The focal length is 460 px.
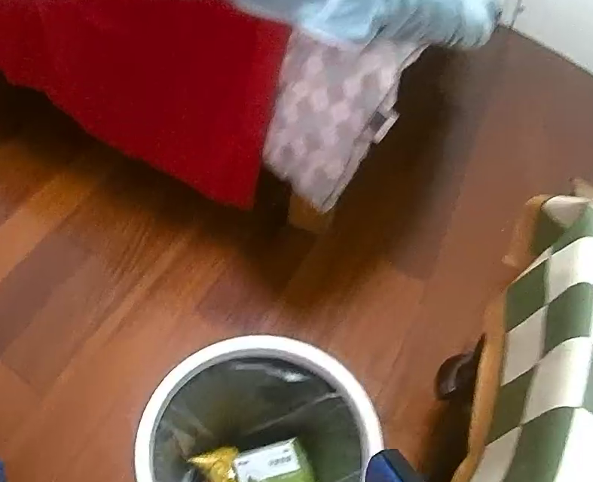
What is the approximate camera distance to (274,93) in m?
0.707

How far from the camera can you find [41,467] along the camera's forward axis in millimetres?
582

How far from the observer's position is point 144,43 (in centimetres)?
72.9

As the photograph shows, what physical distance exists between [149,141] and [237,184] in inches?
8.14

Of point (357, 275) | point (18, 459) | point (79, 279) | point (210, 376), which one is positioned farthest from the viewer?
point (357, 275)

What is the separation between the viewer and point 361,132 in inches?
26.70

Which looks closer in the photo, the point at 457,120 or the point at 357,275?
the point at 357,275

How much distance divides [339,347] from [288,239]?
0.838ft

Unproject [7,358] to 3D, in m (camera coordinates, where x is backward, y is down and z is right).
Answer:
(-0.688, 0.201, -0.511)

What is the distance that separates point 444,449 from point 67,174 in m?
0.996

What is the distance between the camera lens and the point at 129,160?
3.442 feet

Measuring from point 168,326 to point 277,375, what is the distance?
349mm

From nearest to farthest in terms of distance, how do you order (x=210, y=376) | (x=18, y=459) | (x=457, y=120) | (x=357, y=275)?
1. (x=210, y=376)
2. (x=18, y=459)
3. (x=357, y=275)
4. (x=457, y=120)

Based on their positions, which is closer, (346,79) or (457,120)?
(346,79)

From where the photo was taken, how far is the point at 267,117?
0.731 metres

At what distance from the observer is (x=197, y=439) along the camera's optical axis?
21.21 inches

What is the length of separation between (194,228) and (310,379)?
52.9 cm

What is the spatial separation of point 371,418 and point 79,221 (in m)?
0.746

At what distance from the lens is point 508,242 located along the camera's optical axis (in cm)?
107.6

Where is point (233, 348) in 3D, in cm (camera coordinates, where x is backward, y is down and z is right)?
(-47.7, 11.3, -6.6)

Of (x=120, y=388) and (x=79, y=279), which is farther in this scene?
(x=79, y=279)

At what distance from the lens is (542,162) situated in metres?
1.357

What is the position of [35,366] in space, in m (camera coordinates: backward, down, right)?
(-0.691, 0.212, -0.451)
